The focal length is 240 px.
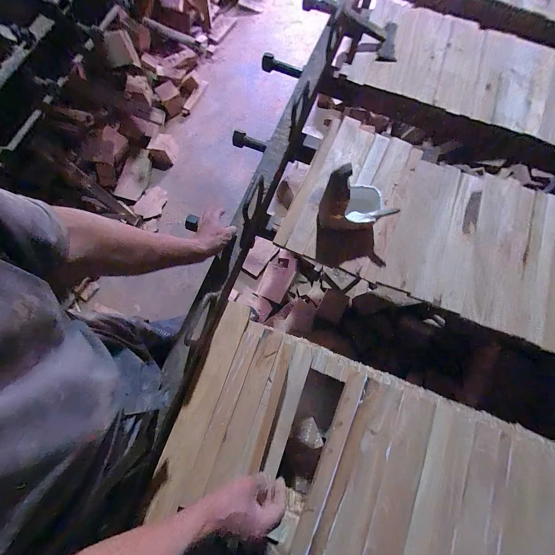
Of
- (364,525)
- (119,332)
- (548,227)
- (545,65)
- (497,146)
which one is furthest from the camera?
(497,146)

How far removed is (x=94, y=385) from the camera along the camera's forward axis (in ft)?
0.92

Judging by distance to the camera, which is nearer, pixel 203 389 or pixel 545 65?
pixel 203 389

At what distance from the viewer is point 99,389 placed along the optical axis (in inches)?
11.20

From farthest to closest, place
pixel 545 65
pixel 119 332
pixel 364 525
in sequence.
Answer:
1. pixel 545 65
2. pixel 364 525
3. pixel 119 332

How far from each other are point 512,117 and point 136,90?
1.92 meters

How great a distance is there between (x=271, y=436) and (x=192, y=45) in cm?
269.3

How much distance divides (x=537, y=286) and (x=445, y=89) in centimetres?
69.9

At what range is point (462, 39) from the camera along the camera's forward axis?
844 millimetres

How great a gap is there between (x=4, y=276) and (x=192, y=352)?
376mm

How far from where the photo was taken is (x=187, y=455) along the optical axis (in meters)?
0.53

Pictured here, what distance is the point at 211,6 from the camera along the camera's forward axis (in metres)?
1.96

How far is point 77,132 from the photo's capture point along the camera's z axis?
4.014 ft

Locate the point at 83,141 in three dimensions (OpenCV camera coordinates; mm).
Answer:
(-999, -701, 1246)

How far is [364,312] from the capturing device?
3.876 ft

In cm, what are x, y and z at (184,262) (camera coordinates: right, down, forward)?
(-18.9, -3.0, 49.0)

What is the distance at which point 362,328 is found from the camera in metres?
1.18

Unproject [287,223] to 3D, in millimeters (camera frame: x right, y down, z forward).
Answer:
(28, -157, 703)

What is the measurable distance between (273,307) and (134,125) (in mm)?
1467

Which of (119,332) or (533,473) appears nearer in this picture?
(119,332)

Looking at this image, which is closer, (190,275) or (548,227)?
(548,227)

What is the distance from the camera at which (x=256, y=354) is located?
604 millimetres

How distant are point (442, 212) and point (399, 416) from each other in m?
0.57
